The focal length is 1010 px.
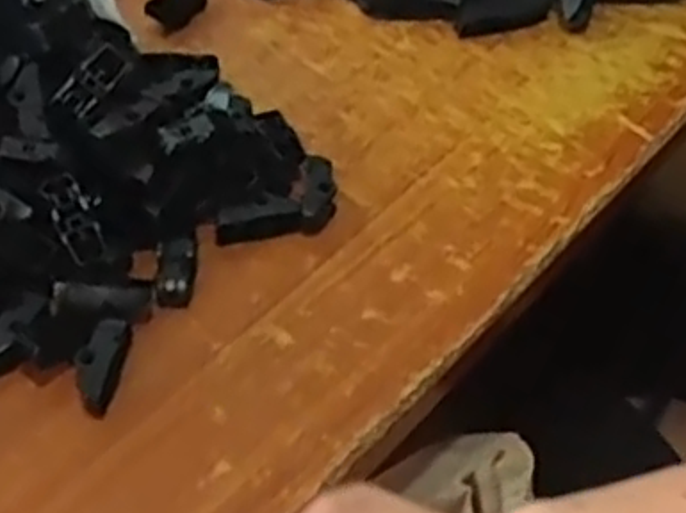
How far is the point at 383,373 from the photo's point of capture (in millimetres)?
491

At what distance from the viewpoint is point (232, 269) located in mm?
532

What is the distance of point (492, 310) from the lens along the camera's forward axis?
52.2cm

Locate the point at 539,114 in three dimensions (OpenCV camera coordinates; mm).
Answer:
(119, -86, 623)

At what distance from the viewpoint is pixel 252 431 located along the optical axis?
466 mm

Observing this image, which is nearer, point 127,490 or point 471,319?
point 127,490

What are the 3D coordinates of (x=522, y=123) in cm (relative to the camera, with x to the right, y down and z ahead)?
(10.9, -8.0, 61.7)

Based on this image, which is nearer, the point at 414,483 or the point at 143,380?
the point at 143,380

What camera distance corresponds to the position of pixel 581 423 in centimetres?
67.2

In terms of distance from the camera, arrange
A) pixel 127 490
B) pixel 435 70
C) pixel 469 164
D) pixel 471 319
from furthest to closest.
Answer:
pixel 435 70
pixel 469 164
pixel 471 319
pixel 127 490

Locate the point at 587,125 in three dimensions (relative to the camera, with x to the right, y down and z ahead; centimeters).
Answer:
(14.7, -7.9, 61.6)

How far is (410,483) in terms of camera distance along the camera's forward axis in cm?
55.0

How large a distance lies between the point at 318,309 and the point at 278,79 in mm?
178

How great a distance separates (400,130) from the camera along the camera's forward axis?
0.598 metres

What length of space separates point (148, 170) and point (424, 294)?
154 mm

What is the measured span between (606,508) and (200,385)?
204 mm

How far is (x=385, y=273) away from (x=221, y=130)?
123mm

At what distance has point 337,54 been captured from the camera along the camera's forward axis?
2.117ft

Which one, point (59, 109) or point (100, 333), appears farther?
point (59, 109)

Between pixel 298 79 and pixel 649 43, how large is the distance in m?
0.231

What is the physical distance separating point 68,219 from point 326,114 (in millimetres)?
177

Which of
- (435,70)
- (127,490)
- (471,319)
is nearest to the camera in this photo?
(127,490)

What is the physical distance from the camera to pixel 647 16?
68.5 centimetres
